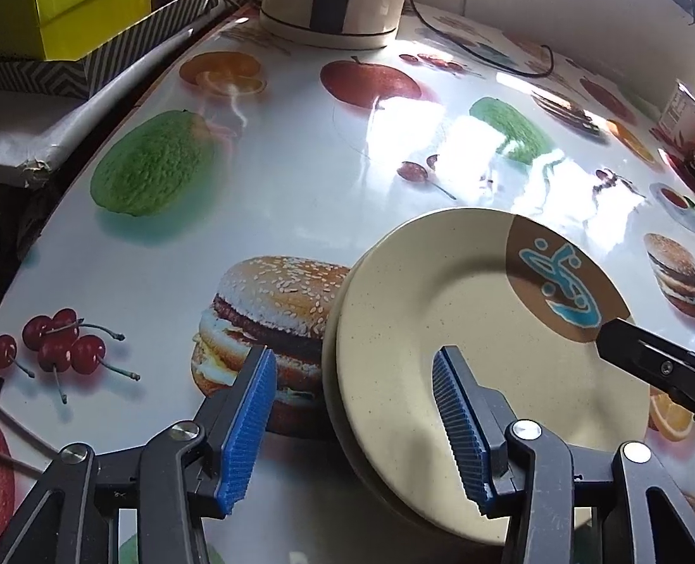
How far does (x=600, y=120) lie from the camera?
1.165 feet

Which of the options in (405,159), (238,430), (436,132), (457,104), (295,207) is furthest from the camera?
(457,104)

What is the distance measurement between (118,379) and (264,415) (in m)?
0.08

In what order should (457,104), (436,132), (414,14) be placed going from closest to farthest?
(436,132)
(457,104)
(414,14)

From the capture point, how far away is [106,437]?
12.5 cm

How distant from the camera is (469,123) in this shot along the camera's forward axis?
27.5 centimetres

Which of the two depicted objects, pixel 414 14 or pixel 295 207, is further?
pixel 414 14

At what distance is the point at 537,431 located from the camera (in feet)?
0.25

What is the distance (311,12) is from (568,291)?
29.6 centimetres

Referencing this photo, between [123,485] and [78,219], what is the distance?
0.534 feet

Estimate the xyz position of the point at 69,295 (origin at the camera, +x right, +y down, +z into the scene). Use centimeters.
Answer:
(-13.2, 0.9, 15.1)

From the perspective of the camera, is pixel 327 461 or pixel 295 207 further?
pixel 295 207

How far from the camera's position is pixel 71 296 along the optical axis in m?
0.15

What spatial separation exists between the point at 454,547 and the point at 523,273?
0.416 ft

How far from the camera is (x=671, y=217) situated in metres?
0.28

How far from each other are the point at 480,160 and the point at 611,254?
0.12m

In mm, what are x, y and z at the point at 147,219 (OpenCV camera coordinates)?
(-103, -31, 180)

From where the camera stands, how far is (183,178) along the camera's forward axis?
19.7cm

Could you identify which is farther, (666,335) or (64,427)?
(666,335)

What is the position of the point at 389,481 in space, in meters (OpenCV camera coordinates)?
(0.013, 0.062, 0.109)

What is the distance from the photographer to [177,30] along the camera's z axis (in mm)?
299

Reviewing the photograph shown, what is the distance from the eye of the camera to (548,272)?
0.557ft

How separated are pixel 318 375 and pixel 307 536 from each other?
6.7cm
